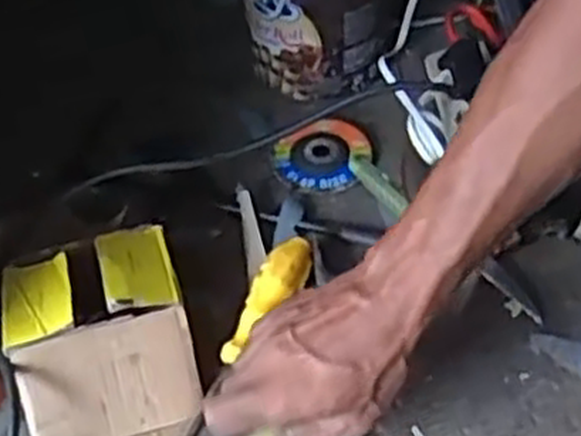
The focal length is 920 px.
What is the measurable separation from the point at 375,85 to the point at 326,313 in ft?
1.172

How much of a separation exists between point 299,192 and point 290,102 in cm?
10.9

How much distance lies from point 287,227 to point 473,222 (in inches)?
10.18

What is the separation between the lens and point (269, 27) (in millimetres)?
782

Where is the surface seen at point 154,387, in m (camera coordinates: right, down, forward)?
(-0.090, 0.112, 0.625)

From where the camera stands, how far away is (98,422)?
621mm

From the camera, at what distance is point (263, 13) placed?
0.775 metres

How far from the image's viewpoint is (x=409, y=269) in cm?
51.6

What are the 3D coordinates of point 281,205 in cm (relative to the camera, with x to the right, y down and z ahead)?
(-0.7, -1.1, 74.4)

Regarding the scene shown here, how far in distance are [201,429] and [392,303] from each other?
0.572 ft

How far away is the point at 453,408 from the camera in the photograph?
624 mm

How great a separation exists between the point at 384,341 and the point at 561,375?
0.179 meters

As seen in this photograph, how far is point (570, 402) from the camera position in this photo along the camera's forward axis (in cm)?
62.0

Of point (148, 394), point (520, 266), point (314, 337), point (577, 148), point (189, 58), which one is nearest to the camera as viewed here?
point (577, 148)

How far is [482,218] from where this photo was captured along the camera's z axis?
492 millimetres

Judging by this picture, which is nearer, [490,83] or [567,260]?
[490,83]

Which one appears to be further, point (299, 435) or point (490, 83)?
point (299, 435)

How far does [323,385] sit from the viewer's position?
0.521 m

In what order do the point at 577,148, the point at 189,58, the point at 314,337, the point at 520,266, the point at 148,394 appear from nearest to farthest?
the point at 577,148, the point at 314,337, the point at 148,394, the point at 520,266, the point at 189,58

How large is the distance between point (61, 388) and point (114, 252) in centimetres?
9.6

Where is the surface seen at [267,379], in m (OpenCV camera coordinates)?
(-0.013, 0.093, 0.537)

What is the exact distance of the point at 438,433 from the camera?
61.2 centimetres

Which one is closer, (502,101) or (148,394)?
(502,101)
